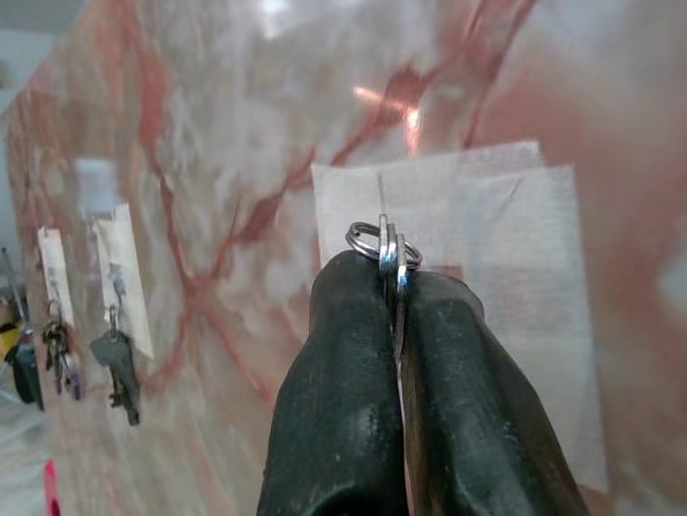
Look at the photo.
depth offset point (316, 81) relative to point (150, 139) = -11.6 centimeters.
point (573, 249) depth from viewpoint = 11.3 centimeters.
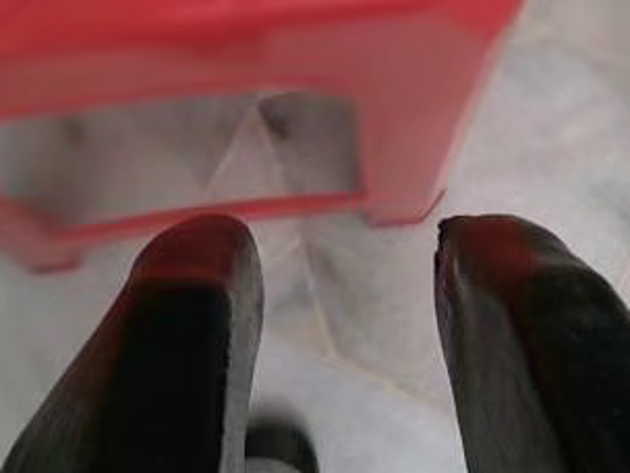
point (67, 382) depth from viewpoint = 6.7 centimeters.
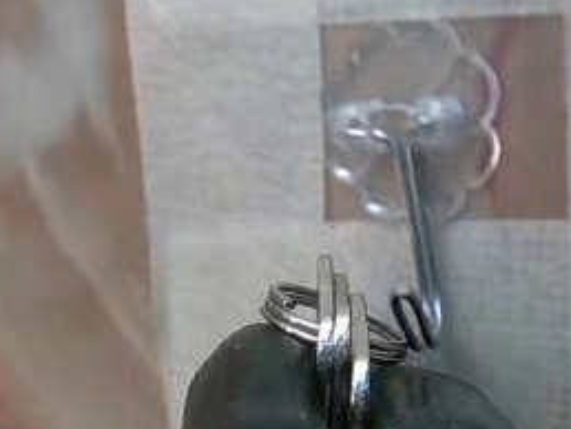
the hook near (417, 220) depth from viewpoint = 10.8 centimeters.
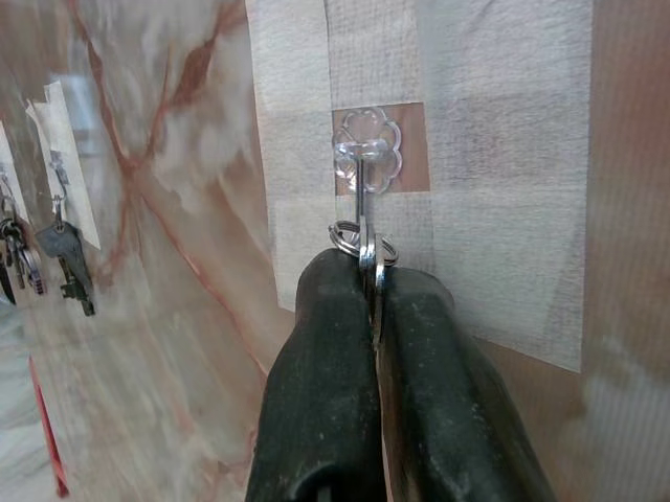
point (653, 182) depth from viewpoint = 7.4 centimeters.
